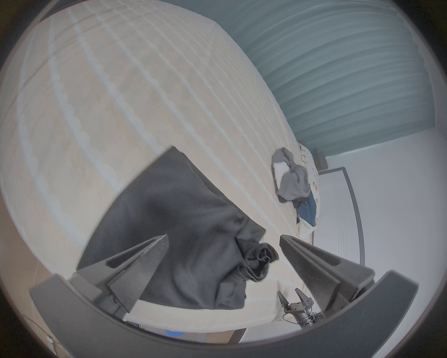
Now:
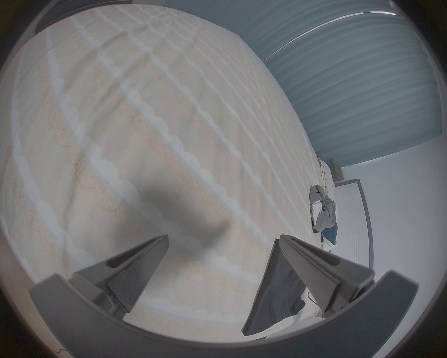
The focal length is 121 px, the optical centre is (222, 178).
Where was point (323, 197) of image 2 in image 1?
[292, 161]
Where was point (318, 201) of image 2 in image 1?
[284, 163]
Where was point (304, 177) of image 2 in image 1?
[265, 136]
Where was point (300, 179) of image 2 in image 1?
[252, 129]
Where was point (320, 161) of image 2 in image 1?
[301, 145]
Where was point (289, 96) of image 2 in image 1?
[268, 81]
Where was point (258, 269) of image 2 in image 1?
[117, 165]
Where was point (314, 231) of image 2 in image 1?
[281, 199]
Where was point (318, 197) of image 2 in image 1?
[284, 159]
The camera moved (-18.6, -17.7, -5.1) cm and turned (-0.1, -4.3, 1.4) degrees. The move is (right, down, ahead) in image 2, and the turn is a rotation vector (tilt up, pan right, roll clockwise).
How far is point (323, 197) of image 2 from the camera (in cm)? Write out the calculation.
In image 1: (292, 161)
Lens distortion: too large to triangulate
Depth by eye ≈ 50.5 cm
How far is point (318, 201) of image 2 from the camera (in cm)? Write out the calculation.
In image 1: (284, 163)
Lens distortion: too large to triangulate
Depth by eye ≈ 48.0 cm
